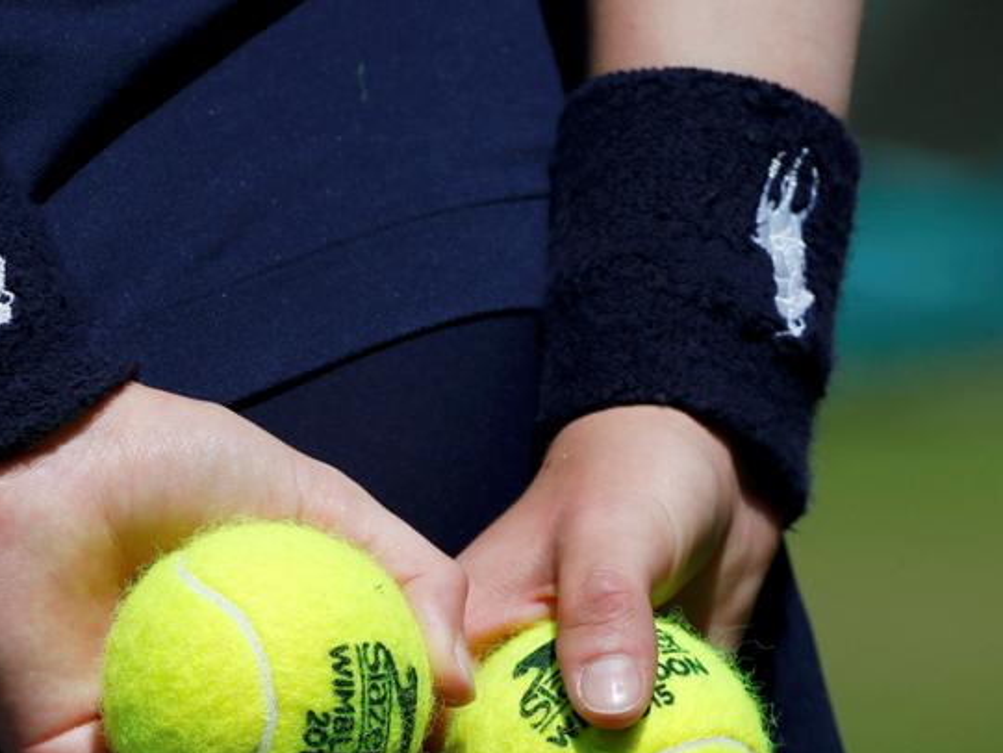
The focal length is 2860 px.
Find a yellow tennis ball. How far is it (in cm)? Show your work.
Location: (266, 677)
Endpoints: (102, 681), (429, 677)
Apparent size = √((429 - 102)² + (681 - 677)²) = 327 px
Actual size ≈ 6.7 cm
Depth = focal length · actual size / apparent size = 2860 · 6.7 / 327 = 58.6 cm
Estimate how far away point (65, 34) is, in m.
0.61
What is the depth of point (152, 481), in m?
0.58
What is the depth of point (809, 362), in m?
0.65
